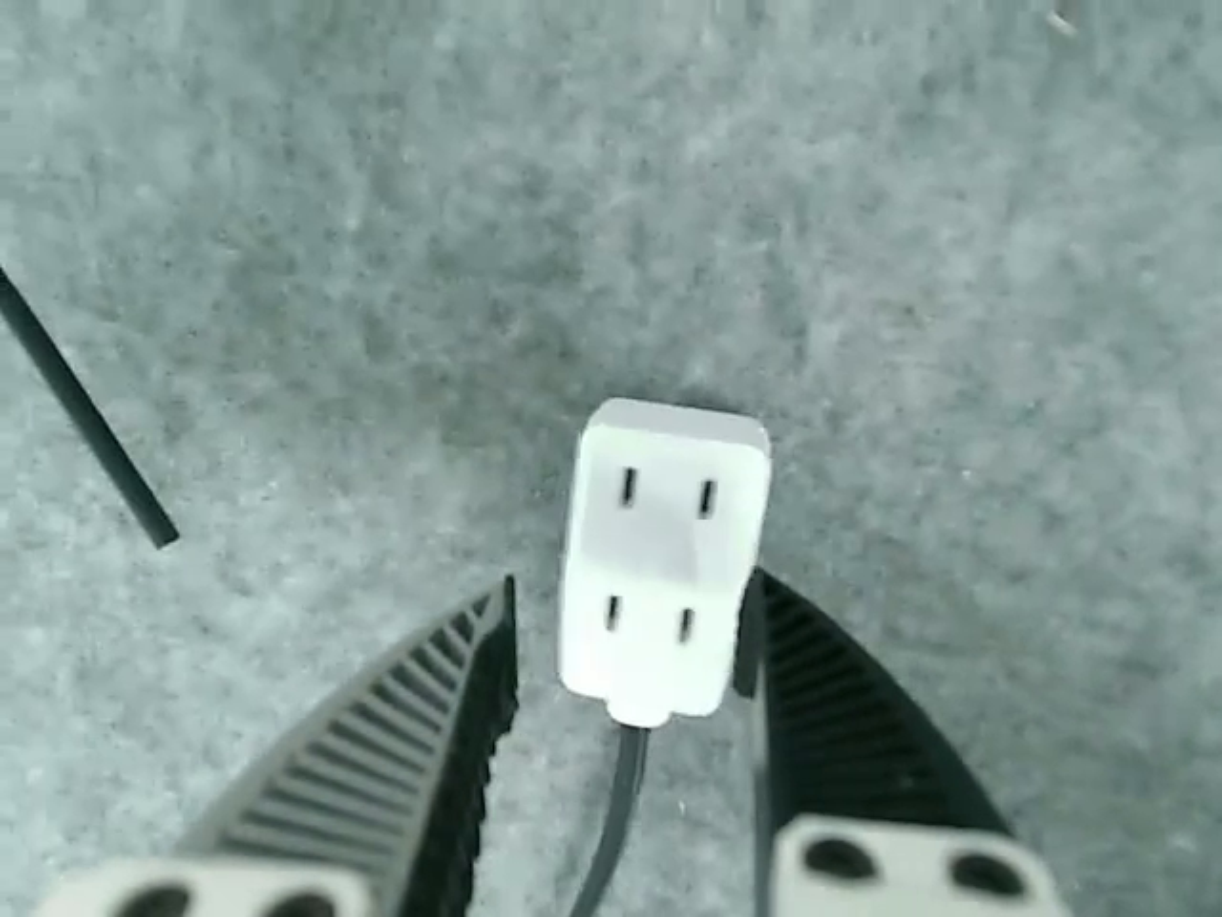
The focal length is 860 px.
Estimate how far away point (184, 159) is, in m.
0.144
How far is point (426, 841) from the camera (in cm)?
8.1
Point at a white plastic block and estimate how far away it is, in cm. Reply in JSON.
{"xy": [669, 501], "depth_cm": 13.3}
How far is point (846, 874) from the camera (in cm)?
7.5
